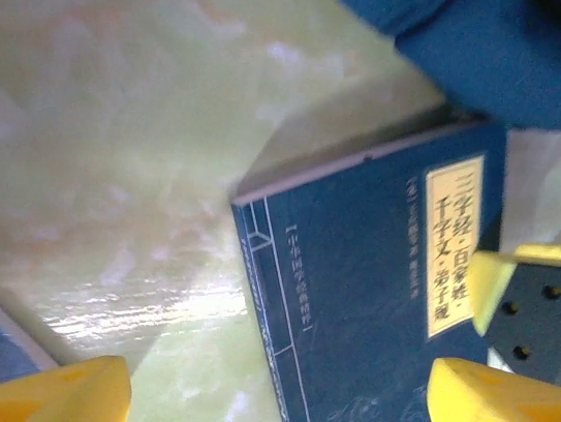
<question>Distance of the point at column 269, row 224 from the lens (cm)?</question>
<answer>14.5 centimeters, roughly.</answer>
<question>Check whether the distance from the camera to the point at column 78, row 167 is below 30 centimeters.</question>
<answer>Yes.</answer>
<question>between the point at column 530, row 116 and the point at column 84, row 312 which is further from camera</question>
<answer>The point at column 530, row 116 is deeper.</answer>
